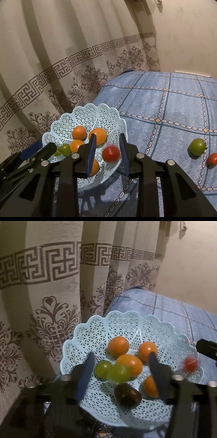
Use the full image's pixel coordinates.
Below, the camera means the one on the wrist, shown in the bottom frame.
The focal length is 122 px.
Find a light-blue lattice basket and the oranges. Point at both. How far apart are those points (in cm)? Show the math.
Light-blue lattice basket: at (90, 332), depth ≈ 22.0 cm
Oranges: at (118, 346), depth ≈ 20.9 cm
Difference across the image ≈ 5.6 cm
Depth difference = 22.0 − 20.9 = 1.1 cm
Straight-line distance = √(difference across the image² + depth difference²) = √(5.6² + 1.1²) = 5.7 cm
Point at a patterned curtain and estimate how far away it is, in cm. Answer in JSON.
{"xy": [23, 273], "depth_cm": 11.4}
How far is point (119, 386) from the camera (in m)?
0.151
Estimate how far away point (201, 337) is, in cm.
30.5
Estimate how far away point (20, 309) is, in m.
0.146
